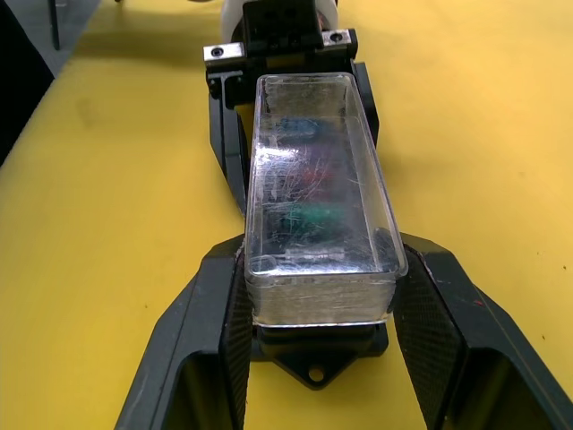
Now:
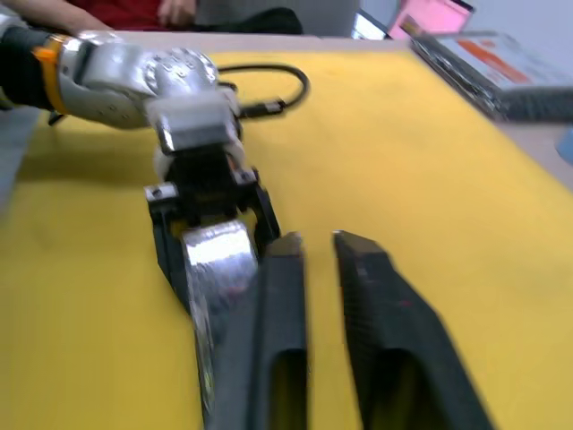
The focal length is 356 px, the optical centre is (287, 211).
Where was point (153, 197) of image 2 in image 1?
[212, 57]
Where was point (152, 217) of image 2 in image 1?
[209, 84]
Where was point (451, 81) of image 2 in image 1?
out of view
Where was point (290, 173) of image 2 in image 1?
[398, 63]
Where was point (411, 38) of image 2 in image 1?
out of view
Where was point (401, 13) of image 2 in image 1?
out of view
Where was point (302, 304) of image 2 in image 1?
on the gripper
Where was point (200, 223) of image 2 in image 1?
hidden
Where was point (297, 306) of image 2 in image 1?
on the gripper
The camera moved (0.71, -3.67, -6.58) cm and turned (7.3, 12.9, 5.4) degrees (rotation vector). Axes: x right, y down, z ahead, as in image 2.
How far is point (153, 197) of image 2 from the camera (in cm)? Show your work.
In image 1: (212, 57)
Lens distortion: small
Corrected for the turn = (212, 57) rotated by (-7.3, -12.9, -5.4) degrees = (115, 110)
Shift in y = 110 − 197 = -87 px
Pixels from centre = 110 − 211 = -101 px
Depth = (focal length × move down − pixels from centre × move ahead) / shift = (356 × (-3.67) − (-101) × (-6.58)) / (-87) = (-1306.52 − 664.58) / (-87) = -1971.1 / (-87) = 22.7 cm
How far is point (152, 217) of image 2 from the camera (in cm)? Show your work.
In image 1: (209, 84)
Lens distortion: small
Corrected for the turn = (209, 84) rotated by (-7.3, -12.9, -5.4) degrees = (113, 137)
Shift in y = 137 − 217 = -80 px
Pixels from centre = 137 − 211 = -74 px
Depth = (focal length × move down − pixels from centre × move ahead) / shift = (356 × (-3.67) − (-74) × (-6.58)) / (-80) = (-1306.52 − 486.92) / (-80) = -1793.44 / (-80) = 22.4 cm
